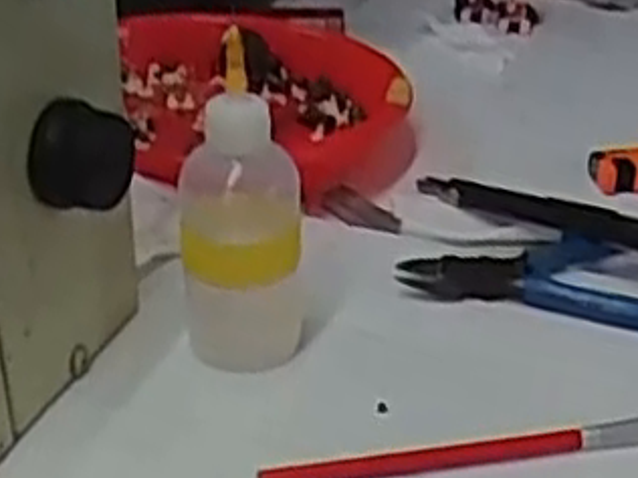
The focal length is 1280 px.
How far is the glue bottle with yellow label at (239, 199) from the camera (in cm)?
41.2
